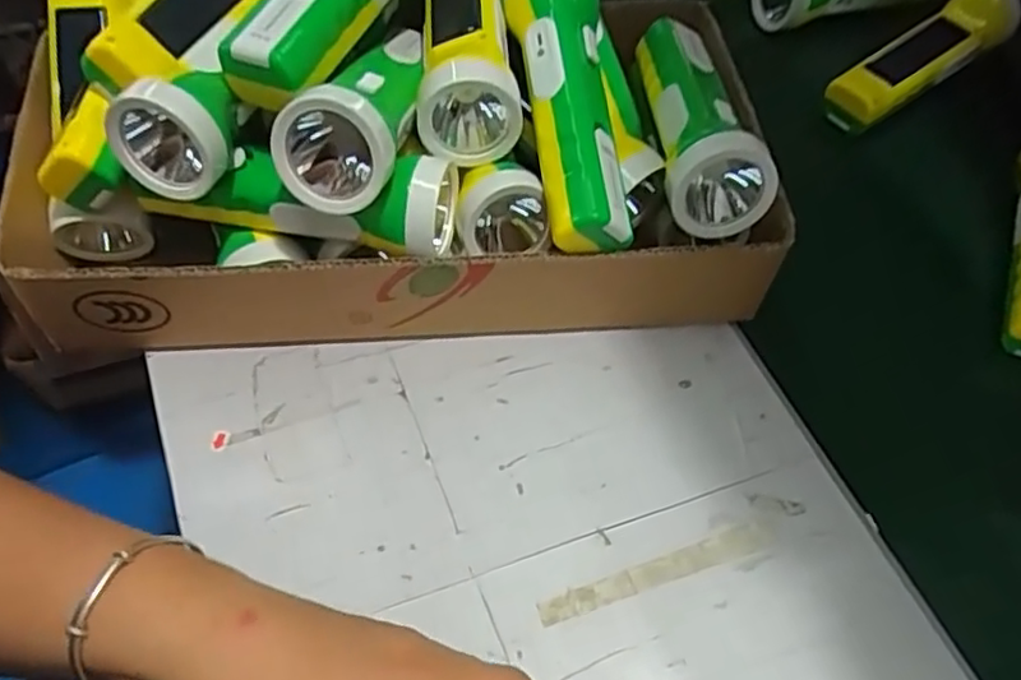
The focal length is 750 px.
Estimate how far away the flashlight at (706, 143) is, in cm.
42.2
